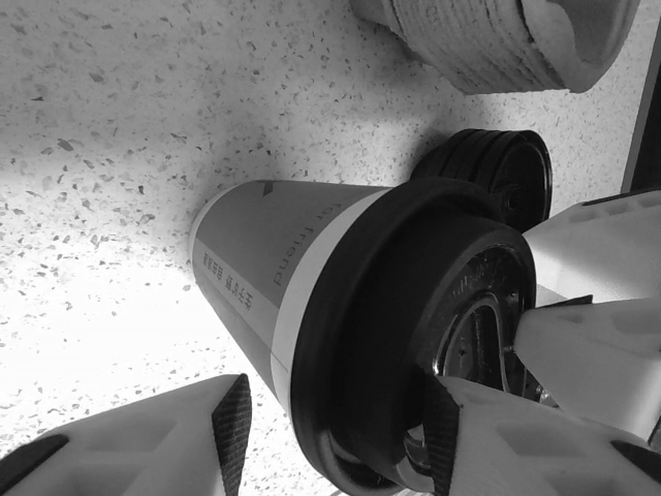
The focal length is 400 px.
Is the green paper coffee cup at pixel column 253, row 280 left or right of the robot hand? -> Pretty sure it's left.
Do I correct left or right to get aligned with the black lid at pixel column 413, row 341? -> right
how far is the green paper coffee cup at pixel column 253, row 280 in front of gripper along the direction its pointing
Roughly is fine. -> The green paper coffee cup at pixel column 253, row 280: 3 cm.
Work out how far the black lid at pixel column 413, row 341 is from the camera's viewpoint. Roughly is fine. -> Estimated at 8 cm.
